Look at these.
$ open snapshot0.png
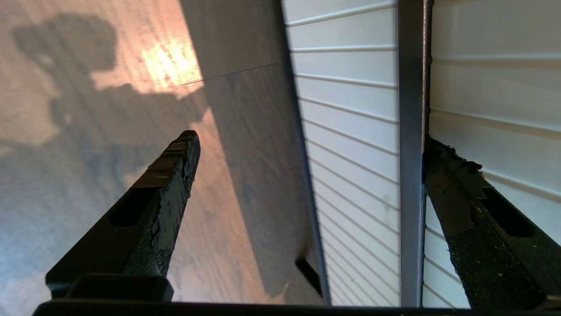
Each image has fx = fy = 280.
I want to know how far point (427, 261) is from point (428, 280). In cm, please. 1.3
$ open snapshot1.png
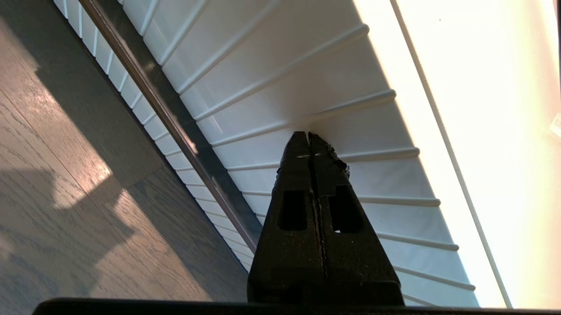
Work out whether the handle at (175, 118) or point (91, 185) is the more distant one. point (91, 185)
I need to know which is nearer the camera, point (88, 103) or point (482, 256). point (482, 256)
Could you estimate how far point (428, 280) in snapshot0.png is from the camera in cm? 17.2
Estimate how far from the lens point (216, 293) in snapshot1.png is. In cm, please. 47.8
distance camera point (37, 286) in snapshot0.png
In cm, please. 32.8
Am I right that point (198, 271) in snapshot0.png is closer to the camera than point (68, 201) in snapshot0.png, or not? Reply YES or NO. NO
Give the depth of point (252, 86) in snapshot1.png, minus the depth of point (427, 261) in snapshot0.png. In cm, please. -3.5
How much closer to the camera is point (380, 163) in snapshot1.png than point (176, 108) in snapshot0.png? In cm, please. 22.3
